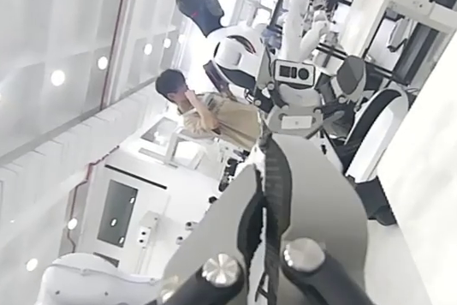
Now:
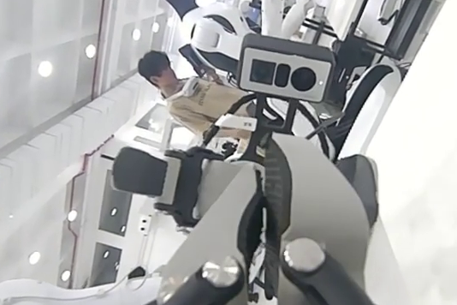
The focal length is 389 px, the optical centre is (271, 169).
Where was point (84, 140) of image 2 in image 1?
[90, 149]
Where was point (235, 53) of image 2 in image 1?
[254, 72]
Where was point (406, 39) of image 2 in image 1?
[413, 66]
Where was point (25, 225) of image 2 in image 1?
[26, 230]
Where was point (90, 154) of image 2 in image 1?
[94, 164]
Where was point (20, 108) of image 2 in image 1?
[30, 114]
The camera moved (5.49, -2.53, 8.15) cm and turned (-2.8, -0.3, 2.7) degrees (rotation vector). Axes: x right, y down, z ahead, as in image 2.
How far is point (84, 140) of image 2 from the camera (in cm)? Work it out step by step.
In image 1: (90, 149)
Lens distortion: small
With the camera's turn undone = (90, 149) rotated by (2.8, 0.3, -2.7) degrees = (91, 138)
Shift in x = 91 − 84 = 7 px, too small to triangulate
Depth by eye ≈ 562.1 cm
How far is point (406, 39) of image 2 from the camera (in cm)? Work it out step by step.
In image 1: (413, 66)
Lens distortion: small
With the camera's turn undone = (413, 66) rotated by (2.8, 0.3, -2.7) degrees = (412, 38)
Shift in x = 412 − 406 = 6 px, too small to triangulate
Depth by eye ≈ 215.5 cm
